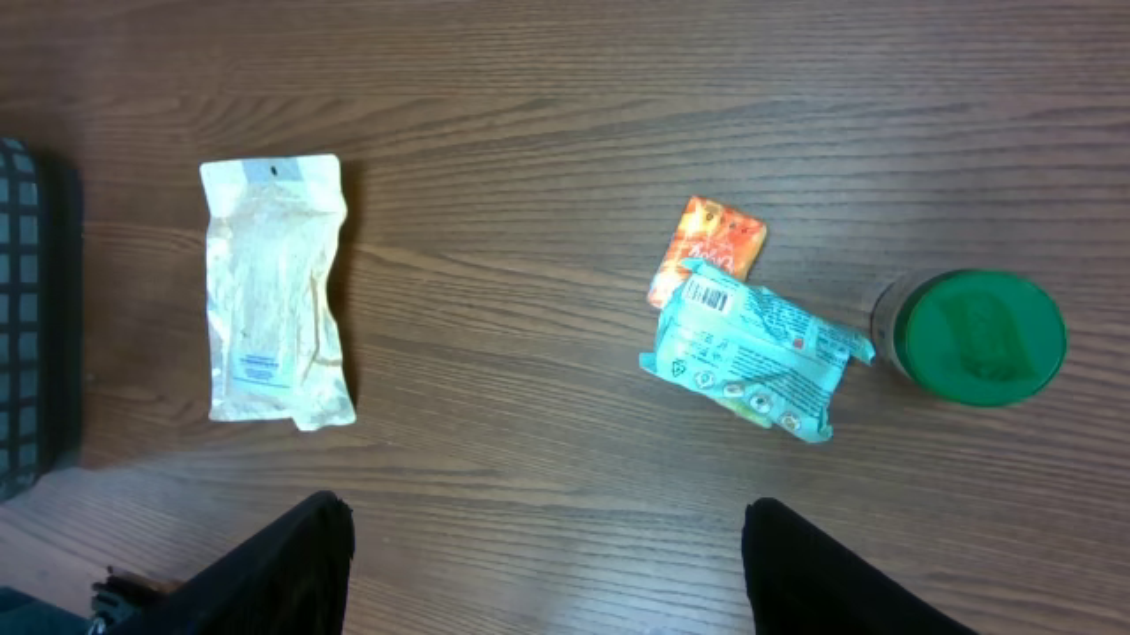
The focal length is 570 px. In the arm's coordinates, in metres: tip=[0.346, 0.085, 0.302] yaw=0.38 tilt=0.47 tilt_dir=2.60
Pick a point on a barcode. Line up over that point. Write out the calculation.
Barcode: at (703, 293)
Going straight down, the gripper lands at: (692, 349)
Error right in the picture ≈ 0.006 m
Error up in the picture ≈ 0.034 m
Picture right, in the arm's axes = (cos(yaw), sin(yaw)) = (cos(0.38), sin(0.38)) = (0.929, 0.371)
Picture up, in the arm's axes = (-sin(yaw), cos(yaw)) = (-0.371, 0.929)
Move = error right × picture right + error up × picture up = 0.006 × (0.929, 0.371) + 0.034 × (-0.371, 0.929) = (-0.007, 0.034) m
Target = tip + move = (0.346, 0.085) + (-0.007, 0.034) = (0.339, 0.119) m
Distance to move = √((-0.007)² + 0.034²) = 0.035 m
Already lined up (within 0.02 m)? 0.035 ≥ 0.02, so no
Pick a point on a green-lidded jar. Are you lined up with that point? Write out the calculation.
Green-lidded jar: at (966, 323)
Going straight down, the gripper lands at: (692, 349)
Error right in the picture ≈ 0.131 m
Error up in the picture ≈ 0.022 m
Picture right, in the arm's axes = (cos(yaw), sin(yaw)) = (cos(0.38), sin(0.38)) = (0.929, 0.371)
Picture up, in the arm's axes = (-sin(yaw), cos(yaw)) = (-0.371, 0.929)
Move = error right × picture right + error up × picture up = 0.131 × (0.929, 0.371) + 0.022 × (-0.371, 0.929) = (0.114, 0.069) m
Target = tip + move = (0.346, 0.085) + (0.114, 0.069) = (0.460, 0.154) m
Distance to move = √(0.114² + 0.069²) = 0.133 m
Lined up (within 0.02 m)? 0.133 ≥ 0.02, so no
